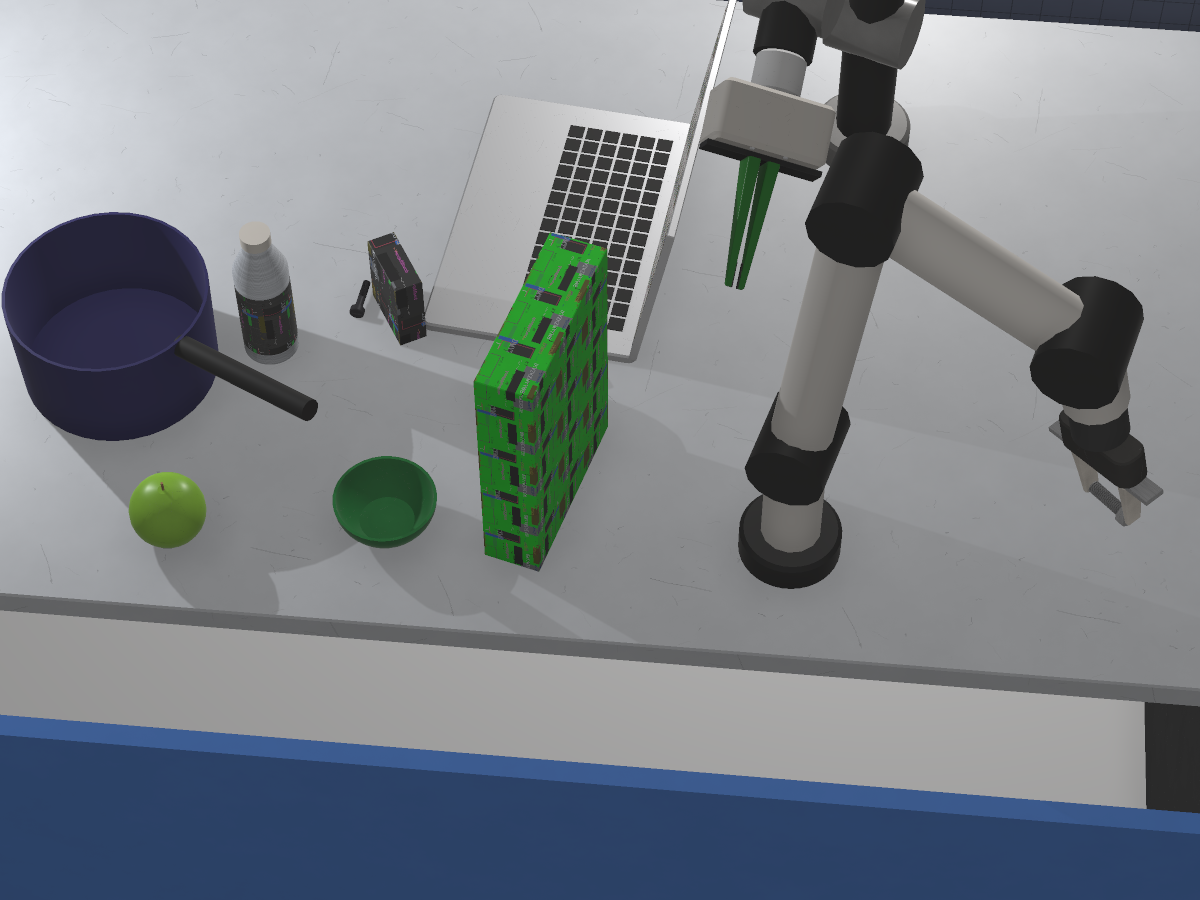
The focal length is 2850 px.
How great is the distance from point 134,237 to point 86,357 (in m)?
0.130

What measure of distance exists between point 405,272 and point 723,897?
27.29 inches

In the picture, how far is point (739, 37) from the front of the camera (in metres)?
3.115

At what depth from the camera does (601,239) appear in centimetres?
292.8

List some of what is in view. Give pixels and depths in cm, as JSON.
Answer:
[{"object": "box", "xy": [397, 288], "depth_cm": 279.6}, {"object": "bolt", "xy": [1108, 501], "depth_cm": 247.3}]

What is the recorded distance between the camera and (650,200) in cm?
295.9

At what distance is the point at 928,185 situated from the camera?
2.987 meters

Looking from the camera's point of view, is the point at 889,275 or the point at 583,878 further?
the point at 889,275

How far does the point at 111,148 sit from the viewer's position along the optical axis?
3.023m

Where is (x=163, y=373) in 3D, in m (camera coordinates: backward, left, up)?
(-2.737, 0.419, 0.073)

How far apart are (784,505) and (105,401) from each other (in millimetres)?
664

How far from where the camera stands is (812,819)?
2.451 meters

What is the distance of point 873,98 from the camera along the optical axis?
2923mm

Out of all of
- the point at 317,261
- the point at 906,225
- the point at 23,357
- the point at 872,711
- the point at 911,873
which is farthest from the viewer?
the point at 872,711

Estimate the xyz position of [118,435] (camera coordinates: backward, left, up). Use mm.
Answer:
(-2787, 471, 14)

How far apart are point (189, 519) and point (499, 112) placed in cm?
62.1

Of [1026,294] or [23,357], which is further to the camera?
[23,357]

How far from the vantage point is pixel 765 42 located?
2722 mm
